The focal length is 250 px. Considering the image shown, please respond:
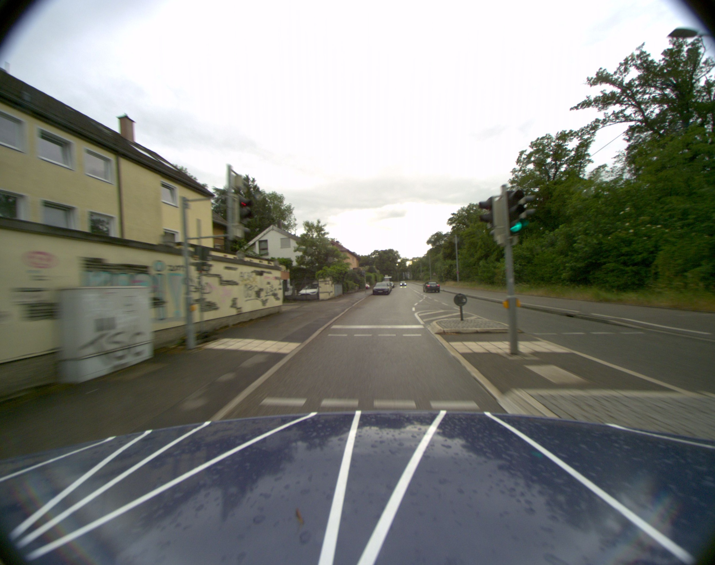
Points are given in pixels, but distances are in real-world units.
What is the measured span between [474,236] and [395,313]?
33.8 metres

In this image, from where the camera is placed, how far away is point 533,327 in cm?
850

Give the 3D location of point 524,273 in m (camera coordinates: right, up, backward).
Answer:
(14.49, 1.06, -21.96)

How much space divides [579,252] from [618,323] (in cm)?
820

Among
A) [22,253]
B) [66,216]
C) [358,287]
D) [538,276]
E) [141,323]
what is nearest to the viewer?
[22,253]

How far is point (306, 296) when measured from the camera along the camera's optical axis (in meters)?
22.4

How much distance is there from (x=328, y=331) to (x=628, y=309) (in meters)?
12.0

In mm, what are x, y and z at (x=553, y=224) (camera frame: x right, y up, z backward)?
(21022, 6515, -27074)

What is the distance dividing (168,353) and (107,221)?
10063 mm

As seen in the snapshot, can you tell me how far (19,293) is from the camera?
3.48m

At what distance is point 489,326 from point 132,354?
9.01m

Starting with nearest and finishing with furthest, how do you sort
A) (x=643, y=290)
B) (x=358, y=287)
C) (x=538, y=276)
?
(x=643, y=290) < (x=538, y=276) < (x=358, y=287)

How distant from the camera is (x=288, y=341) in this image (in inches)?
274

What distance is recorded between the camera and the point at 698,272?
31.3ft

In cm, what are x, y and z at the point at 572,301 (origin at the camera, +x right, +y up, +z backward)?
(1152, -87, -1356)

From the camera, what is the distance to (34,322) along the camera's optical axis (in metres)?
3.58

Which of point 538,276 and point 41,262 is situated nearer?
point 41,262

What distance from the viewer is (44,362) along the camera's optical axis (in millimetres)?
3682

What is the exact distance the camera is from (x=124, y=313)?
174 inches

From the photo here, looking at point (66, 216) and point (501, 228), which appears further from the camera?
point (66, 216)

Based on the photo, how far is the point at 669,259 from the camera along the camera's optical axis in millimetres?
10718

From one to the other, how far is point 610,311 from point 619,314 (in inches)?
30.4

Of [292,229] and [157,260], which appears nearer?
[157,260]
